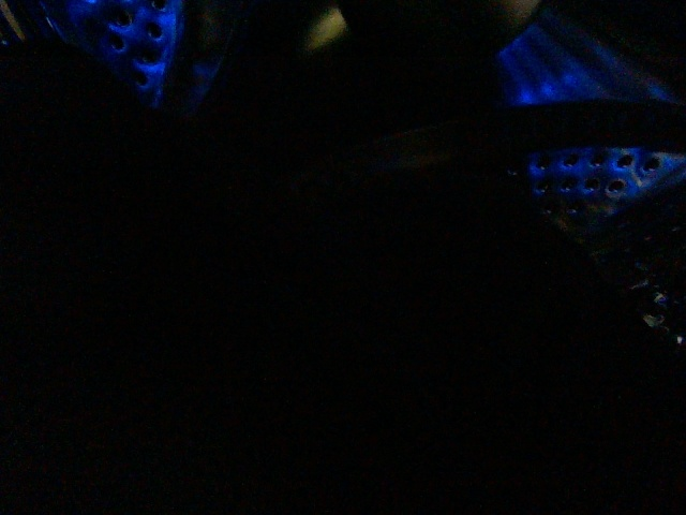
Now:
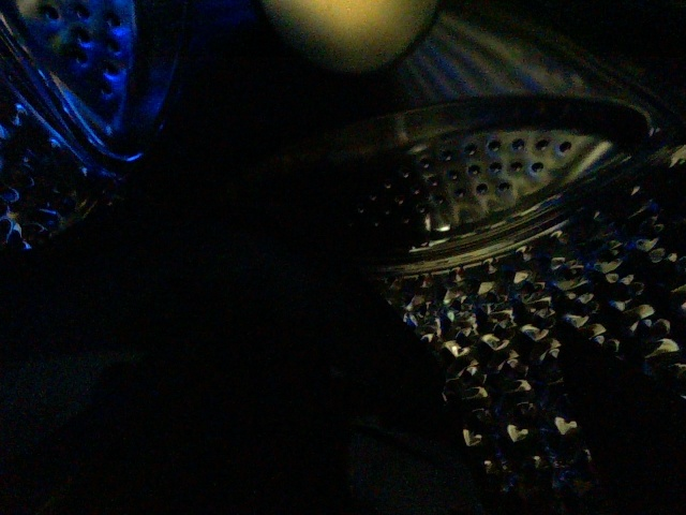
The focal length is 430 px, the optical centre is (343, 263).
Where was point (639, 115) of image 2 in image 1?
out of view
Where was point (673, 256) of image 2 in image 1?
out of view
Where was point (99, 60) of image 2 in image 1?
[136, 47]
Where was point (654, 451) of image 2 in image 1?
on the gripper
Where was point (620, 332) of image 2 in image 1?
out of view
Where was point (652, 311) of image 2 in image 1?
out of view
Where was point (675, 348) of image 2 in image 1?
out of view
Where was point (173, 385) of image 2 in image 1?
on the gripper
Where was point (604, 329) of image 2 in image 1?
out of view
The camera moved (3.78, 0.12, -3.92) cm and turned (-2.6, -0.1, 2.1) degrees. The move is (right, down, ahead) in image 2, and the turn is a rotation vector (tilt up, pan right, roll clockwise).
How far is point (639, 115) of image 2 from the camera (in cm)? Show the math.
Same point in image 1: out of view, so can't triangulate
Estimated depth ~ 29.2 cm
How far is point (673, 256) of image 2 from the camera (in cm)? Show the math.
Same point in image 1: out of view, so can't triangulate
Estimated depth ~ 26.5 cm
